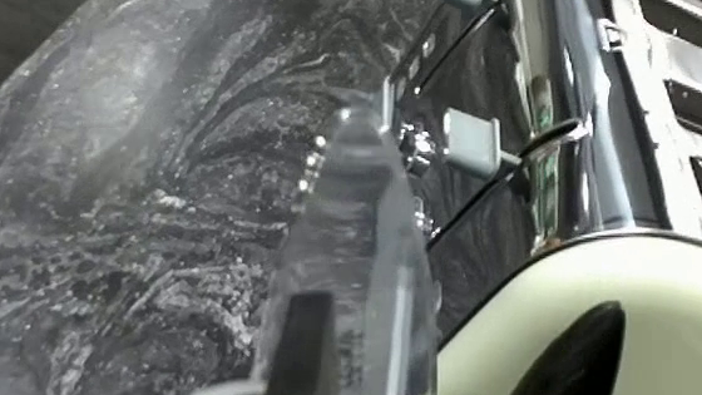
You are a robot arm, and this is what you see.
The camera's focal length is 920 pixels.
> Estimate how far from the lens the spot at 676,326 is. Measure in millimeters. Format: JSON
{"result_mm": 322}
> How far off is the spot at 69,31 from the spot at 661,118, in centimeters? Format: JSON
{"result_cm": 32.6}
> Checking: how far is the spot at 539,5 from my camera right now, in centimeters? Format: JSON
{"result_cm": 42.3}
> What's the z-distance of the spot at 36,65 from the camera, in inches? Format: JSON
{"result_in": 19.3}
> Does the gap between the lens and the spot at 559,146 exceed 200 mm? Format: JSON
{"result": true}
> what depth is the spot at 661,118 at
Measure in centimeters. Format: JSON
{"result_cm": 35.4}
